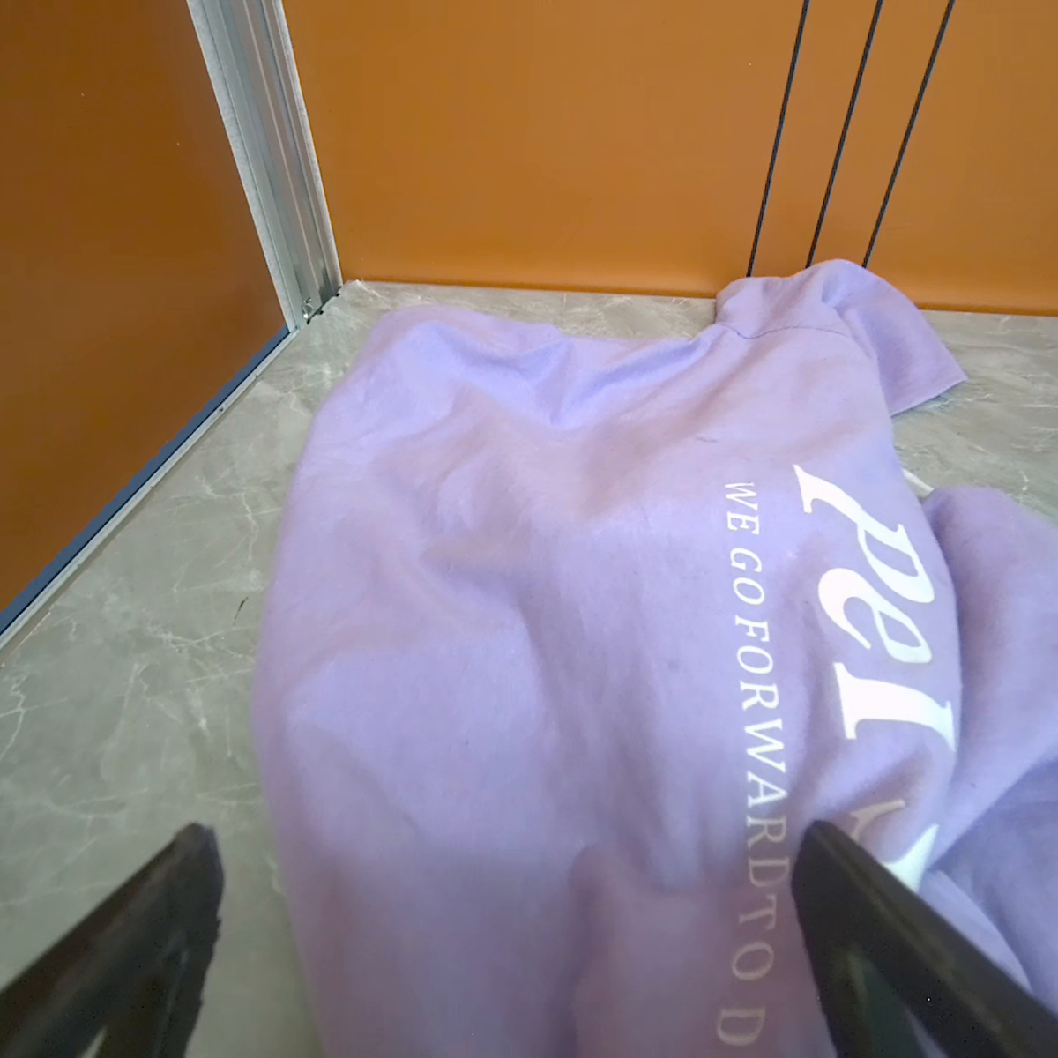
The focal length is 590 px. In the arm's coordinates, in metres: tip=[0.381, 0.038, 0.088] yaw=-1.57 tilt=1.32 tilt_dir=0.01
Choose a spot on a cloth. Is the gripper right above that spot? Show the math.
Cloth: at (635, 633)
Going straight down, the gripper lands at: (517, 972)
Error right in the image ≈ 0.033 m
Error up in the image ≈ 0.063 m
Image right, in the arm's axes = (cos(yaw), sin(yaw)) = (cos(-1.57), sin(-1.57)) = (0.001, -1.000)
Image up, in the arm's axes = (-sin(yaw), cos(yaw)) = (1.000, 0.001)
Move = error right × image right + error up × image up = 0.033 × (0.001, -1.000) + 0.063 × (1.000, 0.001) = (0.063, -0.033) m
New position = tip + move = (0.381, 0.038) + (0.063, -0.033) = (0.444, 0.005) m
Distance to move = √(0.063² + (-0.033)²) = 0.071 m
Lined up (within 0.02 m)? 0.071 ≥ 0.02, so no
